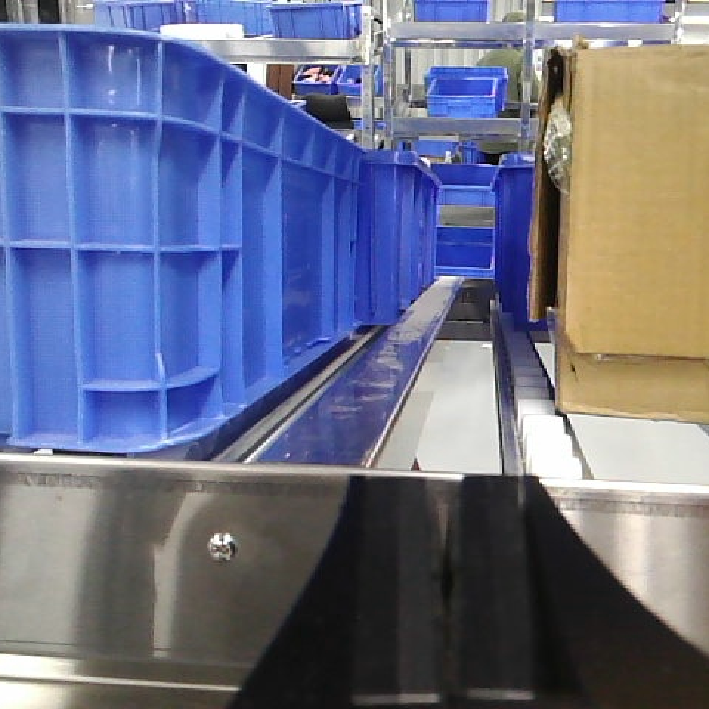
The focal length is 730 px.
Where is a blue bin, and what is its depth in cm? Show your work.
Pixel: (142, 306)
Endpoints: (167, 39), (167, 446)
Size in pixels = 446 − 39 = 407 px
Real size ≈ 15.5 cm
Distance from the camera = focal length × real size / size in pixels = 730 × 15.5 / 407 = 27.8 cm
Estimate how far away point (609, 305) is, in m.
0.379
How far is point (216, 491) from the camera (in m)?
0.240
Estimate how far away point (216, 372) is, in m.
0.330
